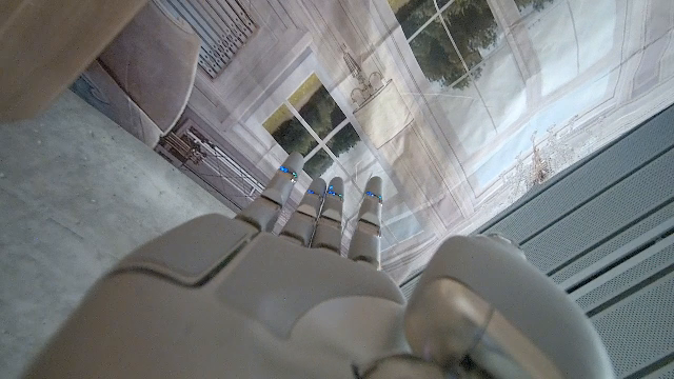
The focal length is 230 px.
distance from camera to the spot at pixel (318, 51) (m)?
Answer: It's about 0.498 m away.
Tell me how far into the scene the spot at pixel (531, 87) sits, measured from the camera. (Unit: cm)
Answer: Around 51.6 cm.
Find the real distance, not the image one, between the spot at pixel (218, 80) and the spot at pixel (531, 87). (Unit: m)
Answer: About 0.676 m.
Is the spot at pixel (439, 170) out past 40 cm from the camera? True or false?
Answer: true
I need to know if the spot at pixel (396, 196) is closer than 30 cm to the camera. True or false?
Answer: false
